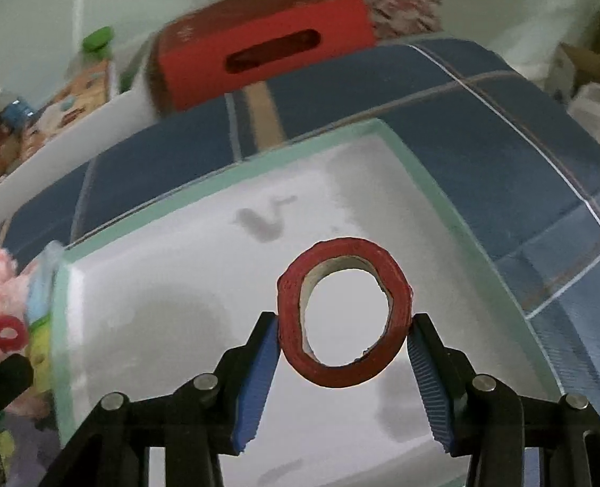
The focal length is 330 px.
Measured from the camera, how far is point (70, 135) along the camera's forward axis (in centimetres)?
37.2

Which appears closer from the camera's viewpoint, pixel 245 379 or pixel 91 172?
pixel 245 379

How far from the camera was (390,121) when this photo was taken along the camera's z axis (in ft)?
0.878

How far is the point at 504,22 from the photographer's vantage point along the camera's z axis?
712 millimetres

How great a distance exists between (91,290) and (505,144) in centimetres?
37.1

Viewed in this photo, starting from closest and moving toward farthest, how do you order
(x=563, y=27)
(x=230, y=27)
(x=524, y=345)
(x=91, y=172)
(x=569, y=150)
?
1. (x=524, y=345)
2. (x=569, y=150)
3. (x=91, y=172)
4. (x=230, y=27)
5. (x=563, y=27)

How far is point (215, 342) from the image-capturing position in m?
0.197

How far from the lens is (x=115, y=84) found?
17.79 inches

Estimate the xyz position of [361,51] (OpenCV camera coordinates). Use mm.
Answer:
(72, -243, 358)

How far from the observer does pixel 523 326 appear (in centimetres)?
13.5

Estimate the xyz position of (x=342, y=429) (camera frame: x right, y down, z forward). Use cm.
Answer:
(2.0, 10.1, 15.5)

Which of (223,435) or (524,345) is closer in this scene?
(223,435)

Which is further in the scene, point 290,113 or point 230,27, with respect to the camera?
point 230,27

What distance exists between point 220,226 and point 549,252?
23.5 centimetres

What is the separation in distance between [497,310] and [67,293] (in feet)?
1.038

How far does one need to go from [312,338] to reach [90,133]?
42.5cm

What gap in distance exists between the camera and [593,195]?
0.585ft

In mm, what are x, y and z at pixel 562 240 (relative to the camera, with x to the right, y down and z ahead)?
(177, -1, 170)

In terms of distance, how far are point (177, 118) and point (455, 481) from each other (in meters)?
0.427

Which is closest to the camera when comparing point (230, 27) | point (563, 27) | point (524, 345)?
point (524, 345)

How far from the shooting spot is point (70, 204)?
322 millimetres

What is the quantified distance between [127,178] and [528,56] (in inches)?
50.74

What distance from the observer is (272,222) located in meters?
0.234
